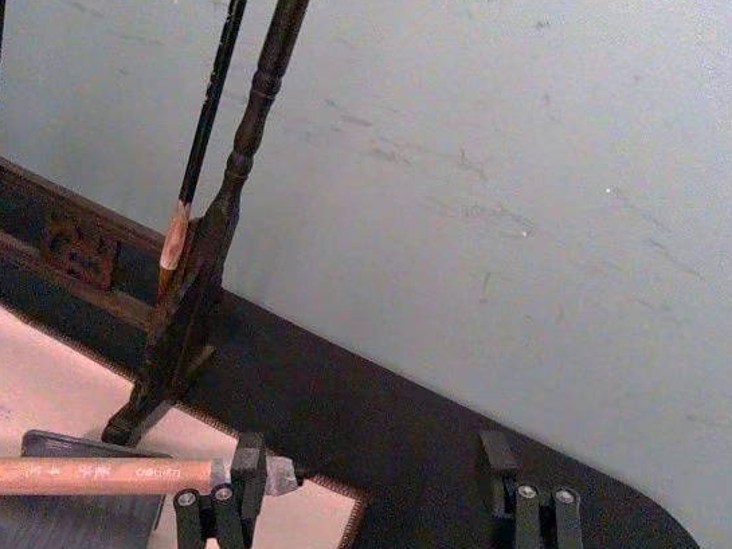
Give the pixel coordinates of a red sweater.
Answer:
I don't see a red sweater.
